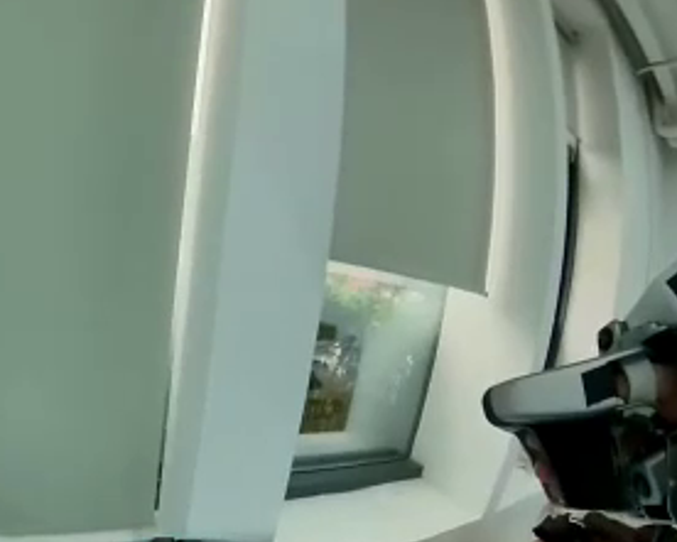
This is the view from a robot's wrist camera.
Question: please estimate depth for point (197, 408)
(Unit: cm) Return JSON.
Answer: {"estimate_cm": 54.9}

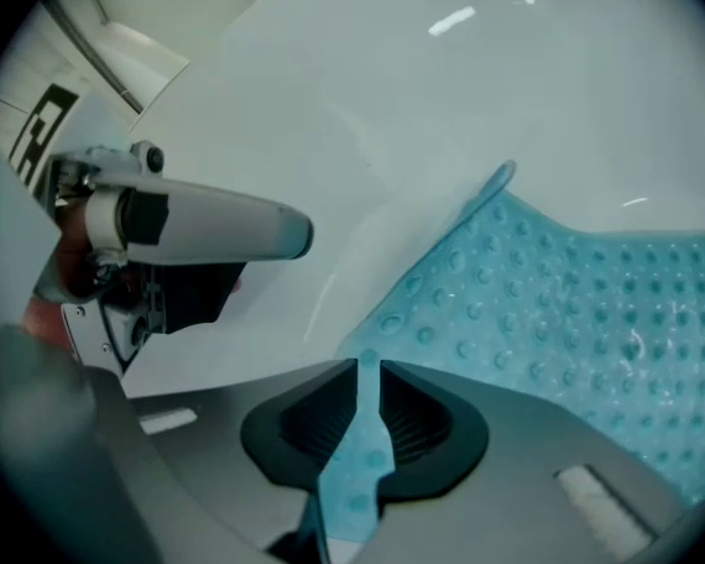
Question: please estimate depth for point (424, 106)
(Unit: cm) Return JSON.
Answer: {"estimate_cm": 15.3}

